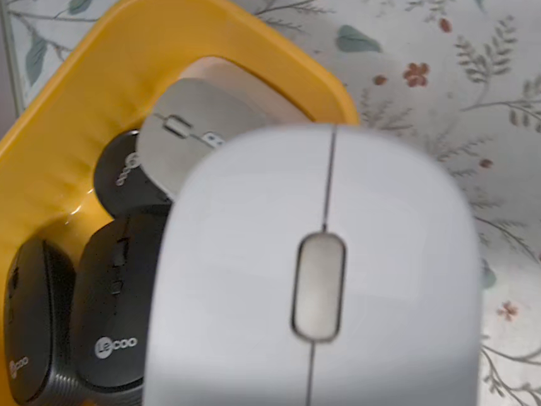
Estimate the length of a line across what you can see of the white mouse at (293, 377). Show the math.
True span ≈ 5.2 cm
Edges: (145, 371), (477, 385)
Span in the image = √((477 - 145)² + (385 - 371)²) = 332 px
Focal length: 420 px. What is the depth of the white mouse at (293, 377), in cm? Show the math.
Depth = focal length × true span / span in the image = 420 × 5.2 / 332 = 6.6 cm
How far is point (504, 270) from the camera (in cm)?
25.2
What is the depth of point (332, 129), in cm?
7.4
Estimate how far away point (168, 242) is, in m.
0.070
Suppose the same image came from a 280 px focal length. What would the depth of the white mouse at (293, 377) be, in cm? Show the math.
Depth = focal length × true span / span in the image = 280 × 5.2 / 332 = 4.4 cm
